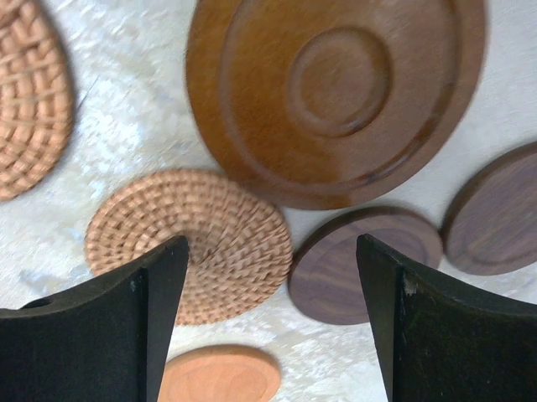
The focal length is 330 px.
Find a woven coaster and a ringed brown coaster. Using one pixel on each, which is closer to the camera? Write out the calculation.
Woven coaster: pixel (197, 243), depth ≈ 15.5 cm
Ringed brown coaster: pixel (336, 92), depth ≈ 12.3 cm
Depths: 12.3 < 15.5
Closer: ringed brown coaster
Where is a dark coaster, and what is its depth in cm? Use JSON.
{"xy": [332, 276], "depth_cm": 18.2}
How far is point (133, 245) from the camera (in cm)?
15.0
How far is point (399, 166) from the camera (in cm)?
14.2
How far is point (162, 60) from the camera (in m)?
0.114
